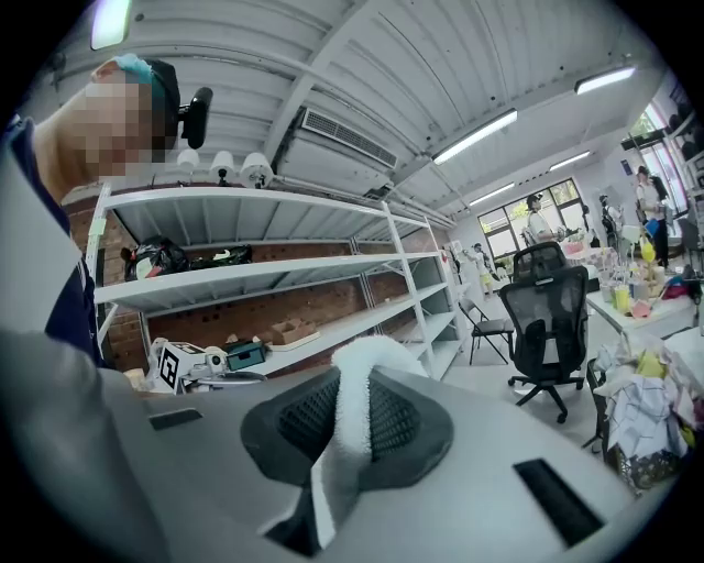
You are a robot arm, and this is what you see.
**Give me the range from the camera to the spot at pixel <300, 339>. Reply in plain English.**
Looks like 0.75 m.

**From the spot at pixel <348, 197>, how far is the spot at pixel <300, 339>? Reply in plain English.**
Looks like 1.86 m.

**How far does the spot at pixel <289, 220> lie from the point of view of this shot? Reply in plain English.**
The spot at pixel <289, 220> sits about 1.11 m away.

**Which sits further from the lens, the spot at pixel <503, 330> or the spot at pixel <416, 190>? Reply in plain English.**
The spot at pixel <416, 190>, I'd say.

